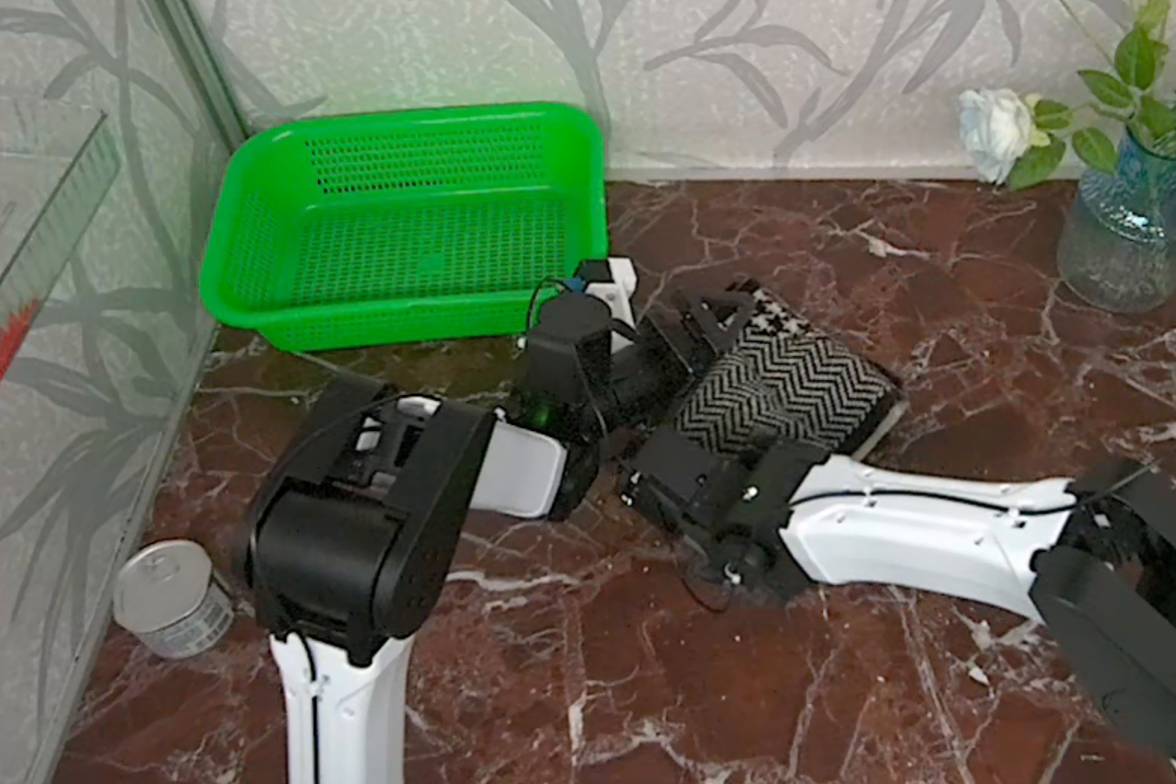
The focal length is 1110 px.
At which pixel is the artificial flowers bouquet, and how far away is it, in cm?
(1170, 91), 98.4 cm
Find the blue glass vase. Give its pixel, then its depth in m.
(1131, 229), 1.032 m
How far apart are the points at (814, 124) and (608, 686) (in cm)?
63.3
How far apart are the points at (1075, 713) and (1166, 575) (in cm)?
36.4
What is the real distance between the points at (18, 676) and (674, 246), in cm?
67.9
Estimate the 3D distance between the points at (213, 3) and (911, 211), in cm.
74.3
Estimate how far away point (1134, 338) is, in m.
1.10
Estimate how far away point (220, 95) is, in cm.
114.7
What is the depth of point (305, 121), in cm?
120.8
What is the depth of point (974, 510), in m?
0.58
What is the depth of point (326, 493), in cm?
57.7
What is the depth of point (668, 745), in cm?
85.0
